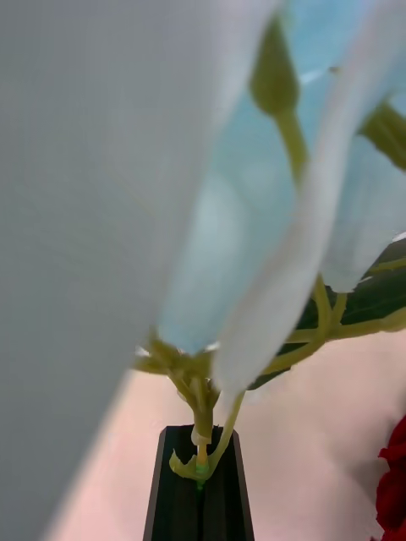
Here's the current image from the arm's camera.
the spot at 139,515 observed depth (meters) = 0.16
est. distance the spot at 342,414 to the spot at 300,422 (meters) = 0.02
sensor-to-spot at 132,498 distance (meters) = 0.16
